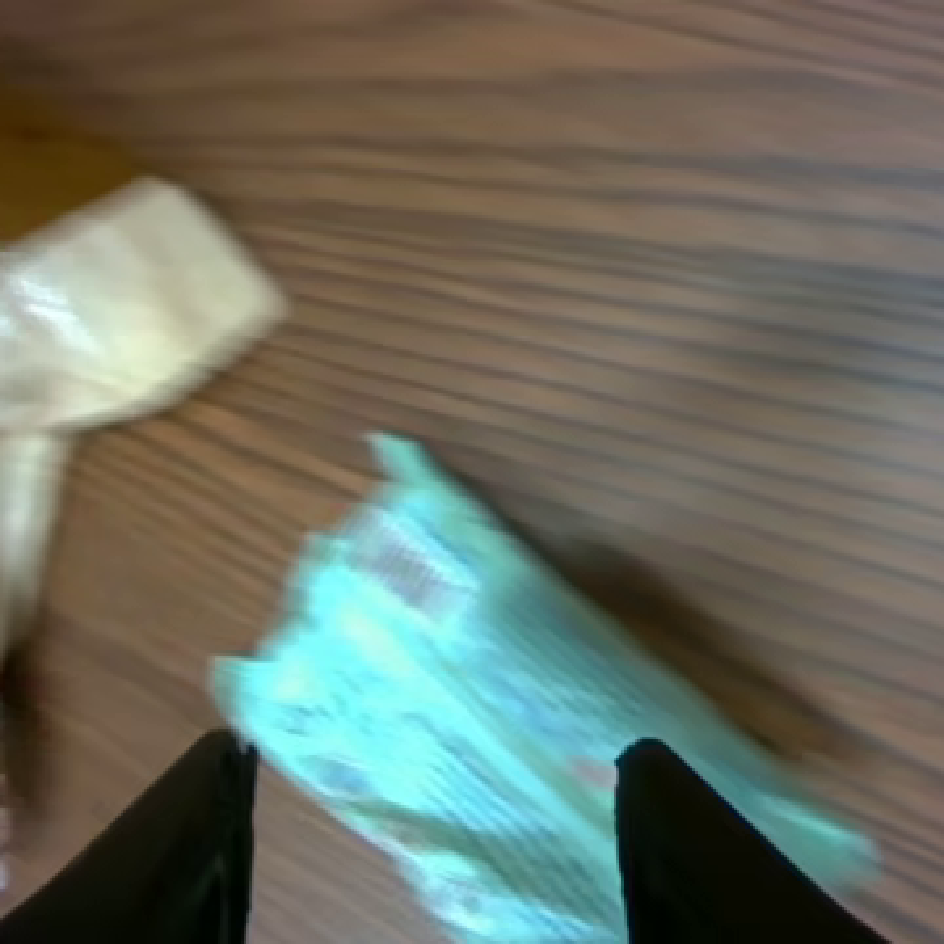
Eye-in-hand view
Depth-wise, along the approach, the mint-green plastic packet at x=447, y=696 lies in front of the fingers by 0.079 metres.
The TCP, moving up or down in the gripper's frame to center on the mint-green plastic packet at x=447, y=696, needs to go 0.053 metres down.
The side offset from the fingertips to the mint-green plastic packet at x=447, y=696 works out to 0.003 metres left.
